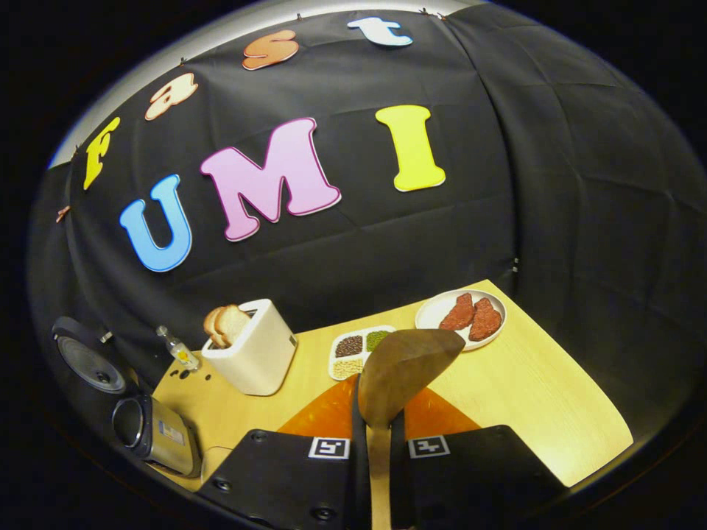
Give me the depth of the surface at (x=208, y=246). 61.9 centimeters
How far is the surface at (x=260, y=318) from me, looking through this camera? 47.4 centimeters
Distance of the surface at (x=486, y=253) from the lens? 72.9 centimeters
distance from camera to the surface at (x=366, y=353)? 46.7 centimeters
